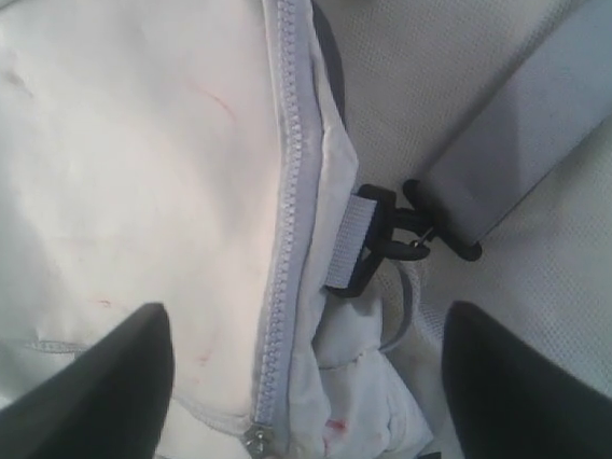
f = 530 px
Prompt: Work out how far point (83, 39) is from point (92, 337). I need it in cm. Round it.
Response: 17

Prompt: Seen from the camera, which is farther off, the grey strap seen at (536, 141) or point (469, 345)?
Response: grey strap seen at (536, 141)

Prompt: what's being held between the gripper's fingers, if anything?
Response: nothing

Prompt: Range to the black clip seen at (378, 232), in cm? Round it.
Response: 21

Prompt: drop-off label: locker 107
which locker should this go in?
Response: it should go in locker 107.

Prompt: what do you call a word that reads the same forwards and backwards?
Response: it's called a palindrome.

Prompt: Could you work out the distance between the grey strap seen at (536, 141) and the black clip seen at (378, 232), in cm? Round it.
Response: 8

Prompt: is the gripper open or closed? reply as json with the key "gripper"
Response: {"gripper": "open"}

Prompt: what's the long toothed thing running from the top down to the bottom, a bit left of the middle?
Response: a zipper

